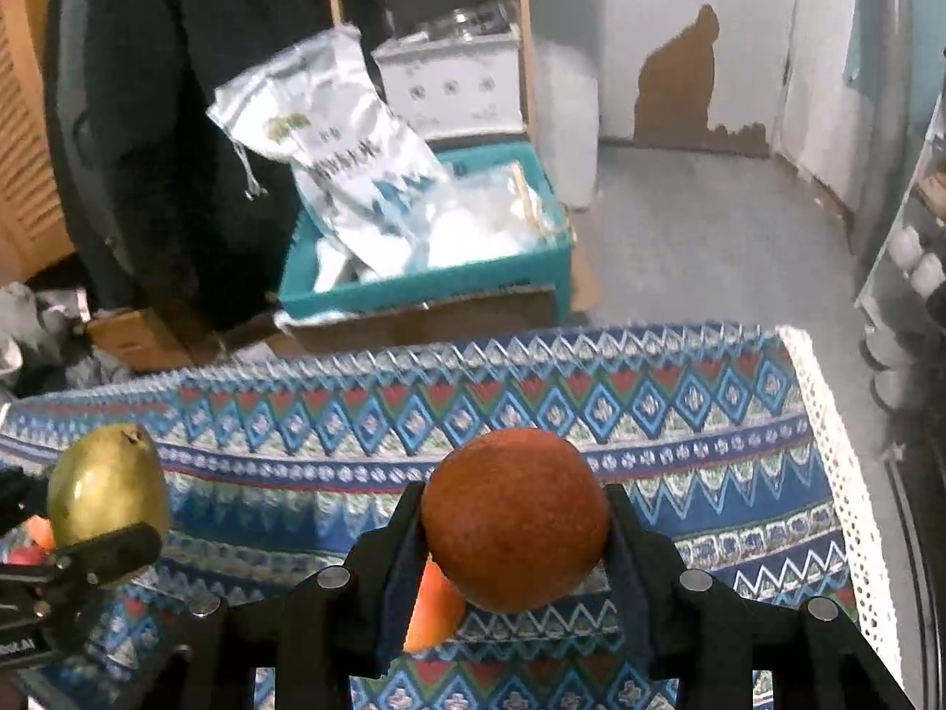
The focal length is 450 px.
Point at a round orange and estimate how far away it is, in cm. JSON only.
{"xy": [515, 517], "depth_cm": 9.1}
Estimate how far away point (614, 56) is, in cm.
113.8
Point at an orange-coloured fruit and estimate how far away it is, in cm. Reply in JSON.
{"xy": [433, 610], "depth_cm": 22.0}
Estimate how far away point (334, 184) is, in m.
0.462
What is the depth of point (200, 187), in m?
0.490
